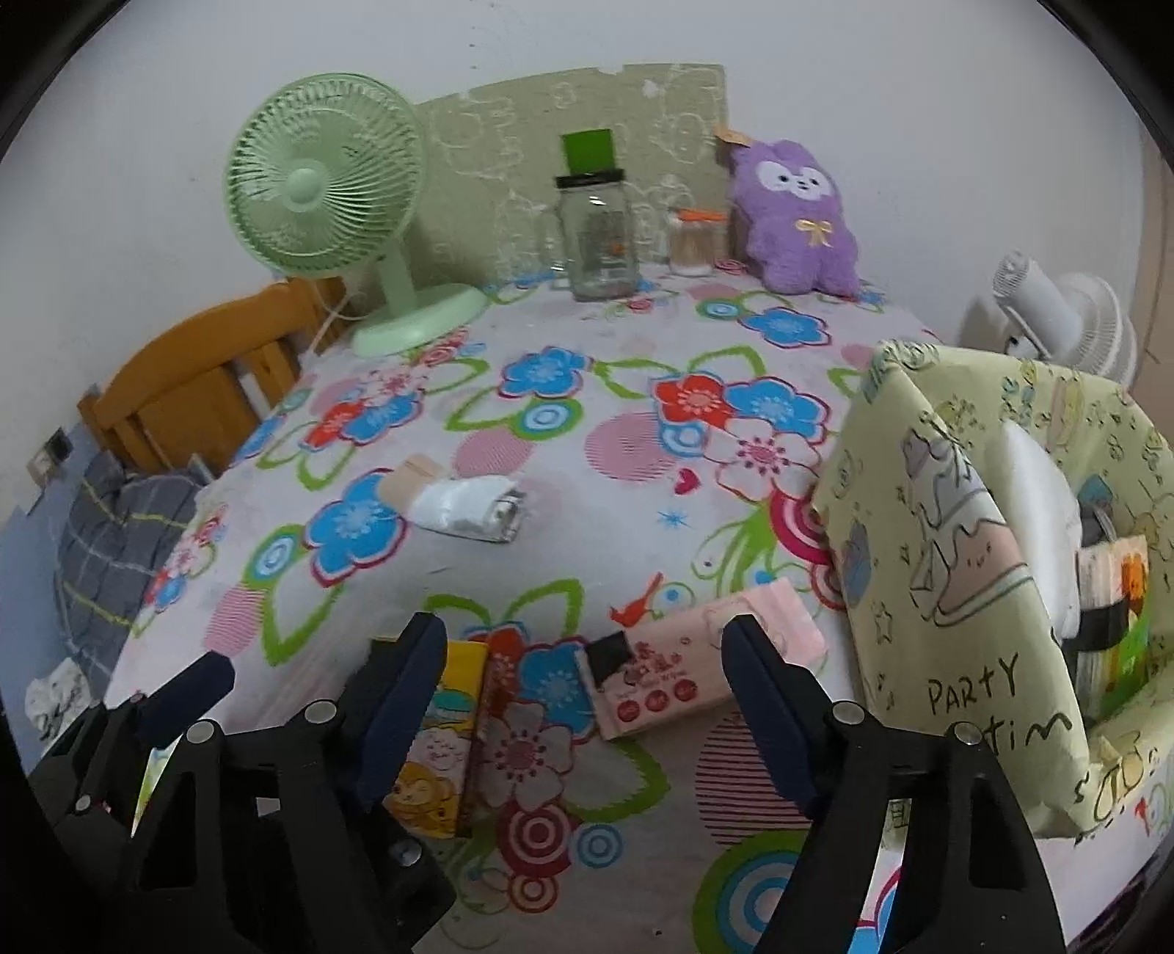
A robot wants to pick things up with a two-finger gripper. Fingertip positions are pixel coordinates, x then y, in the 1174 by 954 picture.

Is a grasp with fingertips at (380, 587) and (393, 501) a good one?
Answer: No

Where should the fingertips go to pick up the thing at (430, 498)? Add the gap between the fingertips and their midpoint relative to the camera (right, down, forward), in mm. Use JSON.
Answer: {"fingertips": [[418, 550], [479, 470]], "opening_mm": 63, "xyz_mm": [-72, 3, 238]}

